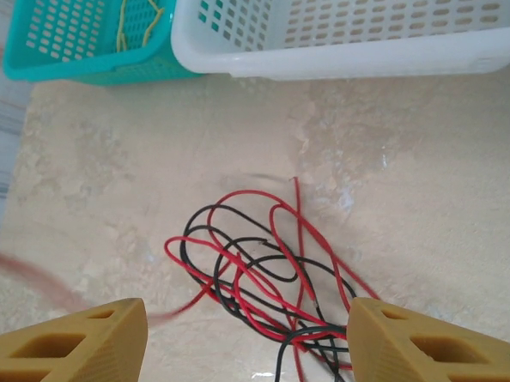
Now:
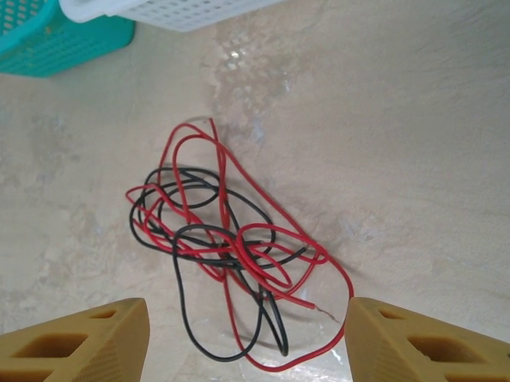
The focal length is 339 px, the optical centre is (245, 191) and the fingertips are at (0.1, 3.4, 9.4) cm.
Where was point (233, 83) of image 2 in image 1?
[324, 144]
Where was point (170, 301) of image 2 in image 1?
[228, 347]
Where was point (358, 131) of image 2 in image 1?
[459, 224]
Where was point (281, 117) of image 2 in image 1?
[374, 190]
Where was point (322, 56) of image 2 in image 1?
[427, 139]
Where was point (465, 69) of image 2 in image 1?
out of view
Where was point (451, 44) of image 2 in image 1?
out of view
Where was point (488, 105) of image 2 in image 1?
out of view
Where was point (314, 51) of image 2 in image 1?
[418, 133]
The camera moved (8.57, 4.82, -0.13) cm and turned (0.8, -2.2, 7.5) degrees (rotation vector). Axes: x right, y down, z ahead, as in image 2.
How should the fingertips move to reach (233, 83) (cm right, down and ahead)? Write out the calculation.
In image 1: (324, 144)
Lens distortion: small
With the camera's turn undone = (324, 144) rotated by (-0.8, 2.2, -7.5) degrees = (331, 138)
Disparity in x = 331 - 233 = 98 px
Pixels from centre = 331 - 245 = 86 px
Depth = (focal length × move right - pixels from centre × move ahead) / disparity = (339 × 8.57 - 86 × (-0.13)) / 98 = (2905.23 - (-11.18)) / 98 = 2916.41 / 98 = 29.8 cm
Right of the camera = (x - centre x) × depth / focal length = (233 - 245) × 29.8 / 339 = -1.1 cm
Down from the camera = (y - centre y) × depth / focal length = (83 - 191) × 29.8 / 339 = -9.5 cm
From the fingertips = (right, down, depth) - fingertips = (-1.1, -9.5, 29.8) - (0.1, 3.4, 9.4) = (-1.2, -12.9, 20.4) cm
Between the fingers? no
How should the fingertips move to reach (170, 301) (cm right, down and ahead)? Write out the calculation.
In image 1: (228, 347)
Lens distortion: small
With the camera's turn undone = (228, 347) rotated by (-0.8, 2.2, -7.5) degrees = (262, 353)
Disparity in x = 262 - 170 = 92 px
Pixels from centre = 262 - 245 = 17 px
Depth = (focal length × move right - pixels from centre × move ahead) / disparity = (339 × 8.57 - 17 × (-0.13)) / 92 = (2905.23 - (-2.21)) / 92 = 2907.44 / 92 = 31.6 cm
Right of the camera = (x - centre x) × depth / focal length = (170 - 245) × 31.6 / 339 = -7.0 cm
Down from the camera = (y - centre y) × depth / focal length = (301 - 191) × 31.6 / 339 = 10.3 cm
From the fingertips = (right, down, depth) - fingertips = (-7.0, 10.3, 31.6) - (0.1, 3.4, 9.4) = (-7.1, 6.9, 22.2) cm
Between the fingers? no
